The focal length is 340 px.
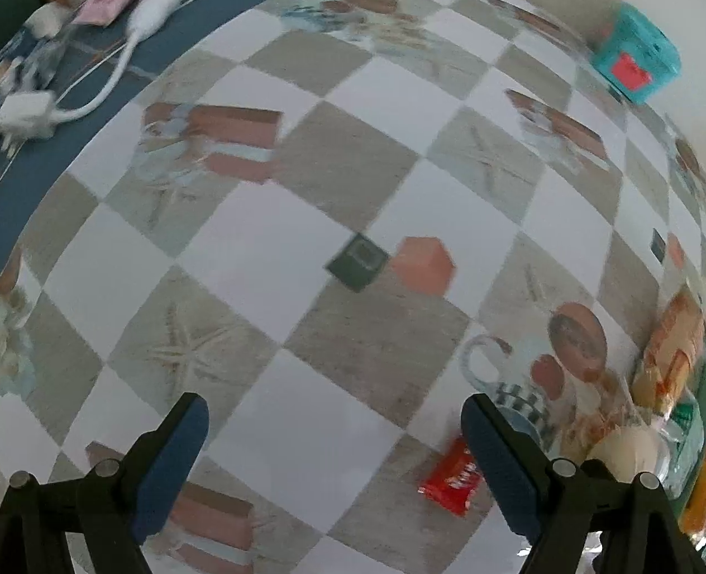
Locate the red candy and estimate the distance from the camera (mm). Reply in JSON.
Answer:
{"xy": [451, 479], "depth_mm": 125}

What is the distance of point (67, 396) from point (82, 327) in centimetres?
3.8

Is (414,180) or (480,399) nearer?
(480,399)

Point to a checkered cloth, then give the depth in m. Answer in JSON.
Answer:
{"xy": [334, 199], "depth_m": 0.165}

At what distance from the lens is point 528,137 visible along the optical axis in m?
0.192

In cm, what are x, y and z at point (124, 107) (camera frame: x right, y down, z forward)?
(-14.9, -12.3, 16.7)

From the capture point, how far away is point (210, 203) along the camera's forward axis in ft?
0.516

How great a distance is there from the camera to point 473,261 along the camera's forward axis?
16.5 cm

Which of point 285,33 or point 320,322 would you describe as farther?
point 285,33

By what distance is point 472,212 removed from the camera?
0.172 meters

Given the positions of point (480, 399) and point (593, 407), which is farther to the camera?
point (593, 407)

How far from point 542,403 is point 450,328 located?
0.068 meters

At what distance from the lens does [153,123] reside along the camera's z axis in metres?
0.166

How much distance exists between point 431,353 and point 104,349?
15.8 centimetres

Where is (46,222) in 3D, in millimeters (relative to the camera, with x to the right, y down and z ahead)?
(-185, -43, 144)

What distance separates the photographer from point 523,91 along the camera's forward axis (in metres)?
0.204

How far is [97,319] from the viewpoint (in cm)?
13.7

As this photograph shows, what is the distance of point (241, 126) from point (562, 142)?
0.701 ft

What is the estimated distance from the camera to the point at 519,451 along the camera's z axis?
3.00 inches

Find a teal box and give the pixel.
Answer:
(636, 54)
